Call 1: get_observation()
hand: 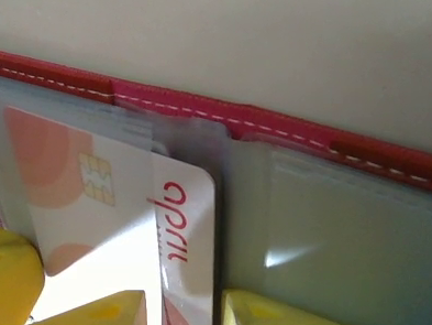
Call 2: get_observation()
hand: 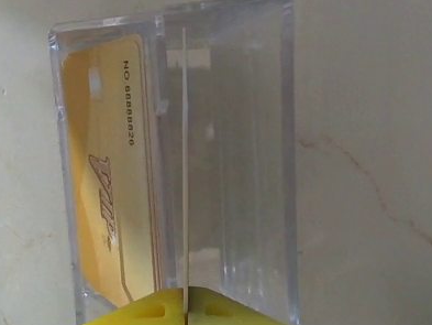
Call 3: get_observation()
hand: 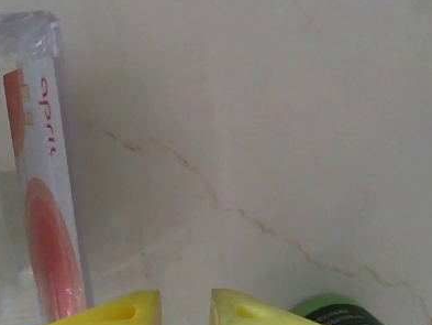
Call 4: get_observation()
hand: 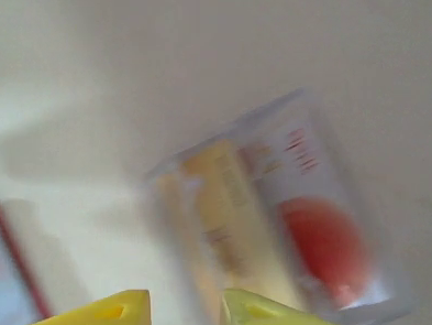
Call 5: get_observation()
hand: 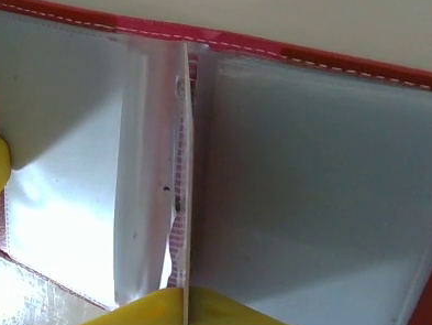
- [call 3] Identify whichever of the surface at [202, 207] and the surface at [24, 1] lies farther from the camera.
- the surface at [202, 207]
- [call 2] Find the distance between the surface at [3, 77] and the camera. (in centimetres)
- around 16.7 cm
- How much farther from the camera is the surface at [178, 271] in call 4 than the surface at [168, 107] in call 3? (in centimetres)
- 6.9 cm
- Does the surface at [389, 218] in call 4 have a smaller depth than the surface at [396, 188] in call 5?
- no
